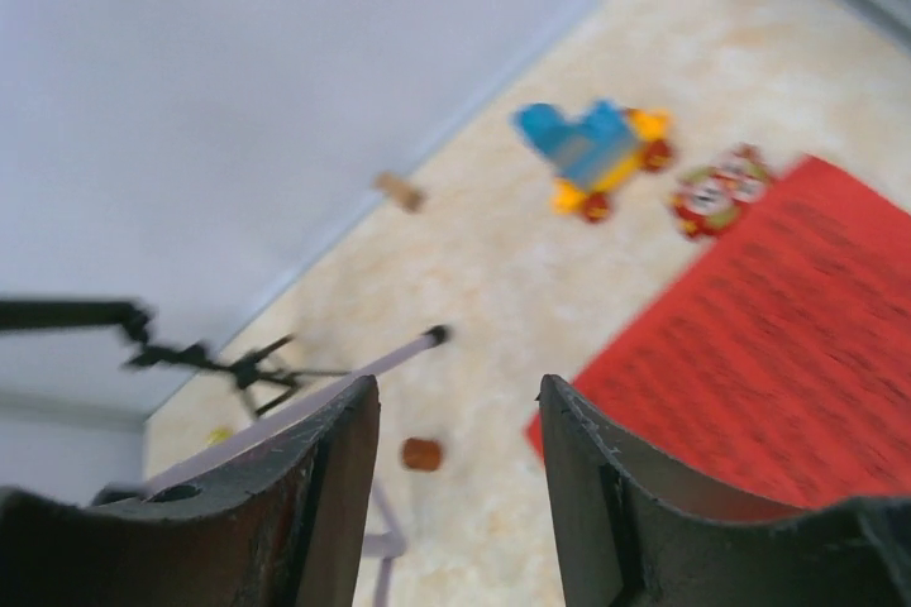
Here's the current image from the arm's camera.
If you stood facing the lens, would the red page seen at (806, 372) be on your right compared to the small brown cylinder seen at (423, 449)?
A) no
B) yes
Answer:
A
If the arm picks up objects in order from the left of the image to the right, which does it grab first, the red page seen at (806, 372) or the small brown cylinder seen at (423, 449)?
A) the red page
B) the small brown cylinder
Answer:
B
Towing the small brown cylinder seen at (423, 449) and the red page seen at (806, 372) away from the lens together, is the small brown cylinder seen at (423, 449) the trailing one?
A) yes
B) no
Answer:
B
